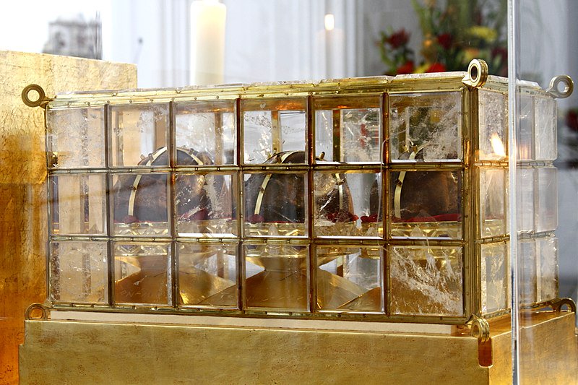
The scene depth at the glass reliquary case is 1.6 m.
Taking its longest dimension, the glass reliquary case measures about 0.7 m.
